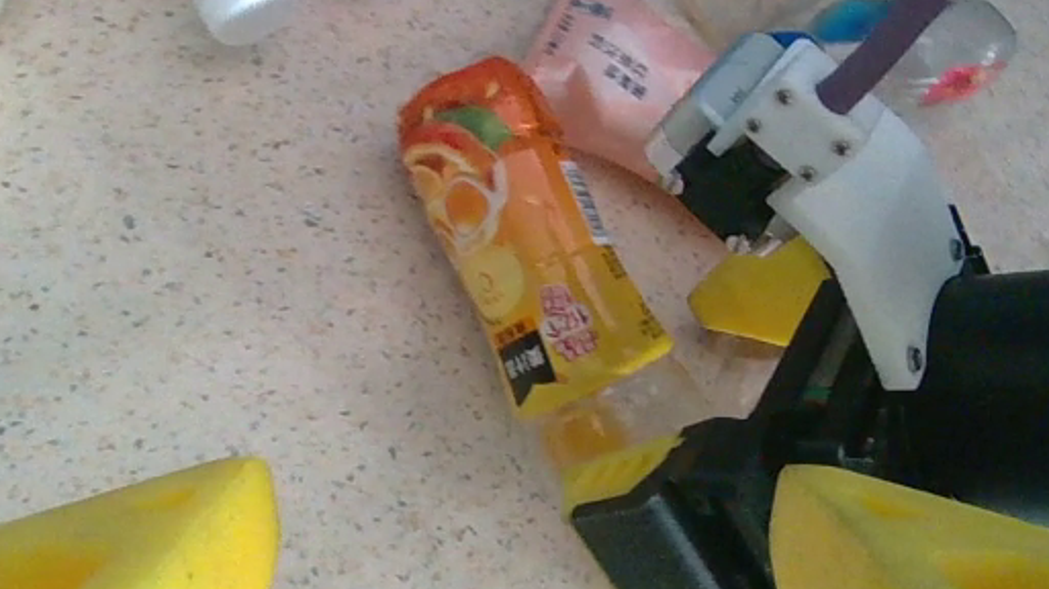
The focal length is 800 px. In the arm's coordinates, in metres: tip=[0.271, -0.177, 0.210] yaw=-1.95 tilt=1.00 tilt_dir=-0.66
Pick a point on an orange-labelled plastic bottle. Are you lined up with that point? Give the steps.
Orange-labelled plastic bottle: at (522, 246)
Spot straight below the gripper: (287, 571)
Offset right in the image ≈ 0.058 m
Offset up in the image ≈ 0.102 m
Image right, in the arm's axes = (cos(yaw), sin(yaw)) = (cos(-1.95), sin(-1.95)) = (-0.370, -0.929)
Image up, in the arm's axes = (-sin(yaw), cos(yaw)) = (0.929, -0.370)
Move = offset right * image right + offset up * image up = 0.058 * (-0.370, -0.929) + 0.102 * (0.929, -0.370) = (0.073, -0.092) m
New position = tip + move = (0.271, -0.177) + (0.073, -0.092) = (0.344, -0.269) m
Length of the move = sqrt(0.073^2 + (-0.092)^2) = 0.117 m
Lined up (within 0.02 m)? 0.117 >= 0.02, so no
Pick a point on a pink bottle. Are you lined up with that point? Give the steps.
Pink bottle: at (618, 74)
Spot straight below the gripper: (287, 571)
Offset right in the image ≈ 0.100 m
Offset up in the image ≈ 0.185 m
Image right, in the arm's axes = (cos(yaw), sin(yaw)) = (cos(-1.95), sin(-1.95)) = (-0.370, -0.929)
Image up, in the arm's axes = (-sin(yaw), cos(yaw)) = (0.929, -0.370)
Move = offset right * image right + offset up * image up = 0.100 * (-0.370, -0.929) + 0.185 * (0.929, -0.370) = (0.135, -0.161) m
New position = tip + move = (0.271, -0.177) + (0.135, -0.161) = (0.406, -0.338) m
Length of the move = sqrt(0.135^2 + (-0.161)^2) = 0.210 m
Lined up (within 0.02 m)? 0.210 >= 0.02, so no
